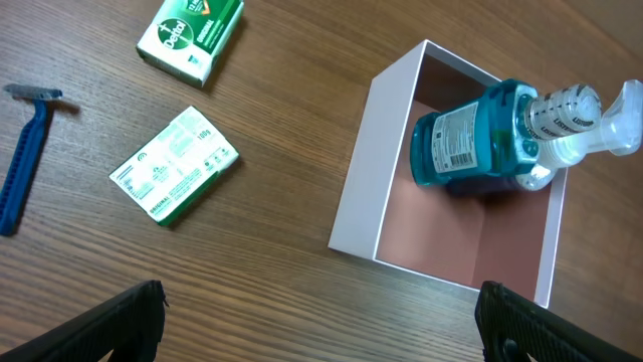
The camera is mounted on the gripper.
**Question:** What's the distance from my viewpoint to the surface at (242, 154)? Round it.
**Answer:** about 30 cm

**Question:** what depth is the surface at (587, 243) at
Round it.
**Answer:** about 46 cm

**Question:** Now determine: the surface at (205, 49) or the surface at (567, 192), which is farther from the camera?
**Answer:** the surface at (567, 192)

